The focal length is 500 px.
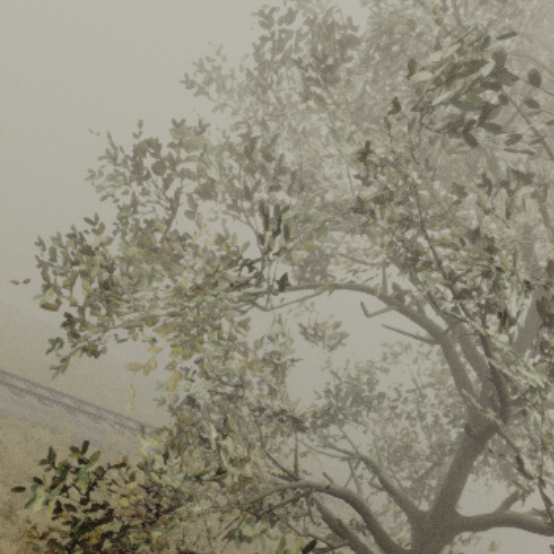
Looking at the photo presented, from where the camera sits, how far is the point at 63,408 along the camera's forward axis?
18893 millimetres

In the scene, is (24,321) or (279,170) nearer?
(279,170)

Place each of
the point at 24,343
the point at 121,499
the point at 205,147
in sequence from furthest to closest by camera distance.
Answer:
the point at 24,343 > the point at 205,147 > the point at 121,499

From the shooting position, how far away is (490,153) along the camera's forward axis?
27.4 feet

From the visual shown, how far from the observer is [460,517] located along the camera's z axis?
27.3 feet

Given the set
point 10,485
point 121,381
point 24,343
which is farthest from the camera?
point 121,381

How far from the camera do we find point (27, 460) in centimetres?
1343

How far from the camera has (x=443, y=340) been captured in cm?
872

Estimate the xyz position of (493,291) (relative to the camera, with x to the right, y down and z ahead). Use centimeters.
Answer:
(250, 18, 578)

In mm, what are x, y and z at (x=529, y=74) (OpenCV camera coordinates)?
(2384, -1897, 4796)

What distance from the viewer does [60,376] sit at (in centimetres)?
2643

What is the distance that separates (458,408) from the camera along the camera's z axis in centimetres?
1148

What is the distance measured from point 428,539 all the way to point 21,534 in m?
7.76

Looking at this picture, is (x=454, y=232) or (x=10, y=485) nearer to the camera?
(x=454, y=232)

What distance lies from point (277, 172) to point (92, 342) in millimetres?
3546

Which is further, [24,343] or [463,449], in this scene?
[24,343]

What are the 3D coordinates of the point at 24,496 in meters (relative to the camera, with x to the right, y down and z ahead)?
(-5.97, 5.21, 11.79)

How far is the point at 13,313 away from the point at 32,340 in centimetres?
1054

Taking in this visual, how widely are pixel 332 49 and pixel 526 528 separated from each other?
7.73m

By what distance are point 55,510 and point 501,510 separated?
260 inches

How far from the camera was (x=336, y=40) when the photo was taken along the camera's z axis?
28.9 ft

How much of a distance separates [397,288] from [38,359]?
2567 centimetres
